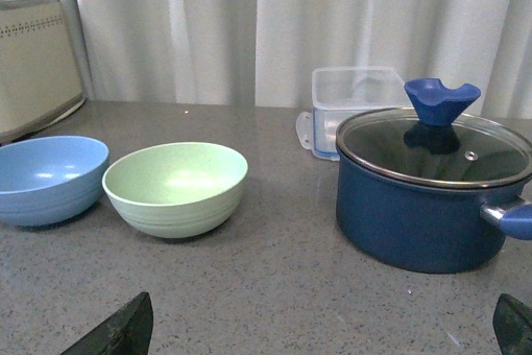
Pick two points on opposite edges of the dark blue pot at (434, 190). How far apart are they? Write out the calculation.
Physical size ≈ 14.8 cm
Opposite edges: (468, 85), (478, 265)
Size in pixels = √((478 - 468)² + (265 - 85)²) = 180 px
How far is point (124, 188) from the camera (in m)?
0.40
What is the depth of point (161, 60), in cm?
73.7
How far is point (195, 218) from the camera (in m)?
0.36
